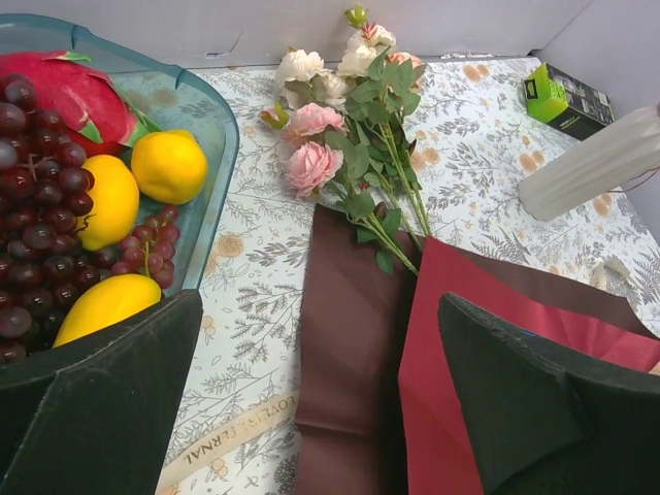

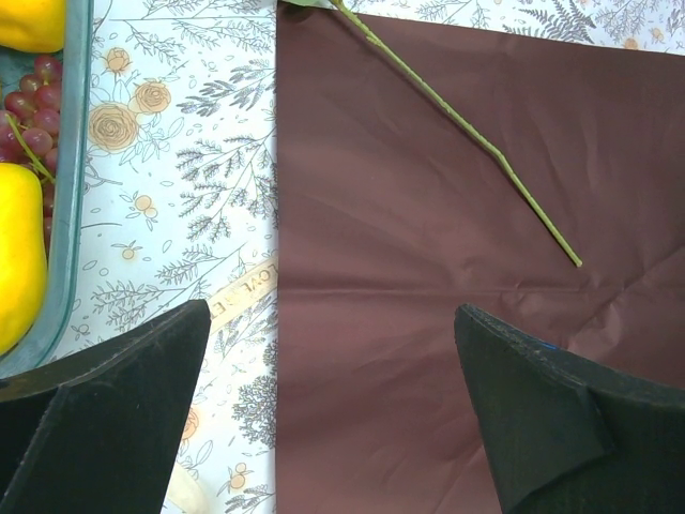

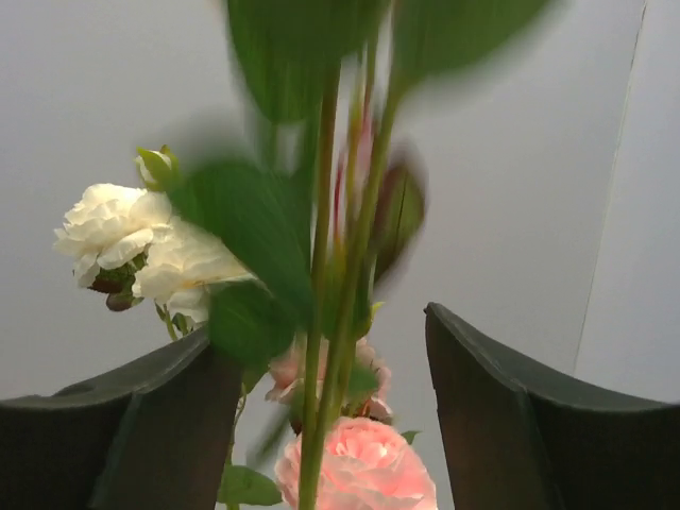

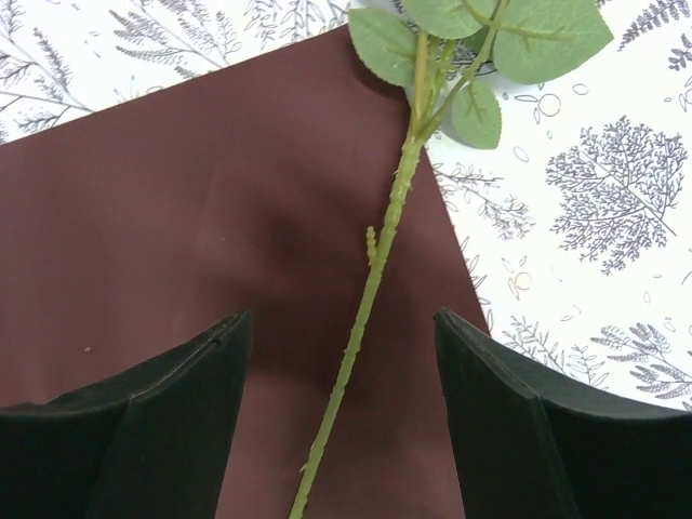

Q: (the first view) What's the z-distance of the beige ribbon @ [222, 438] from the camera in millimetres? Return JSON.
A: {"answer_mm": 367}
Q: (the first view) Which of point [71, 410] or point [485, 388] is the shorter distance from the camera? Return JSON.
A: {"answer": "point [71, 410]"}
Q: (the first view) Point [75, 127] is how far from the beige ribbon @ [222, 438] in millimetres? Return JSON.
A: {"answer_mm": 304}
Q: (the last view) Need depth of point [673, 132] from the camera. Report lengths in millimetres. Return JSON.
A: {"answer_mm": 171}
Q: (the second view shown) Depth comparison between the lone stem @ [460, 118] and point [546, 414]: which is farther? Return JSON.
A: {"answer": "lone stem @ [460, 118]"}
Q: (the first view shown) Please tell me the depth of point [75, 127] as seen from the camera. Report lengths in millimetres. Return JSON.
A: {"answer_mm": 343}
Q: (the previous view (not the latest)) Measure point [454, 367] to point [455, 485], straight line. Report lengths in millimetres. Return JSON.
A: {"answer_mm": 31}
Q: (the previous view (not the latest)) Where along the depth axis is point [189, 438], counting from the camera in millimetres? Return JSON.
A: {"answer_mm": 91}
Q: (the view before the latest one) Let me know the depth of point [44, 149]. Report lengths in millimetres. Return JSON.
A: {"answer_mm": 450}
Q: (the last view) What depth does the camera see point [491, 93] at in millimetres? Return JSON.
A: {"answer_mm": 157}
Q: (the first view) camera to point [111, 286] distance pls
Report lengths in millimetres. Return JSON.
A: {"answer_mm": 303}
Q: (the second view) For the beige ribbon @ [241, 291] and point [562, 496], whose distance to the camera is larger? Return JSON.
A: {"answer": "beige ribbon @ [241, 291]"}
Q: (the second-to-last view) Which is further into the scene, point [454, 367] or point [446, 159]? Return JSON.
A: {"answer": "point [446, 159]"}
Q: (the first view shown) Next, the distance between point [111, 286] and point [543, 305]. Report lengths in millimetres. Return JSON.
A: {"answer_mm": 555}
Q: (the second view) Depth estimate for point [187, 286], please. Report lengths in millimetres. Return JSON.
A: {"answer_mm": 338}
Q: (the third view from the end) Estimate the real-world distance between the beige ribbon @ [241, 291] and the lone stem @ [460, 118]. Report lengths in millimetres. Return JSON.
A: {"answer_mm": 263}
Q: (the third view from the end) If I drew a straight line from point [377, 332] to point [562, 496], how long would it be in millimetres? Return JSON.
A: {"answer_mm": 291}
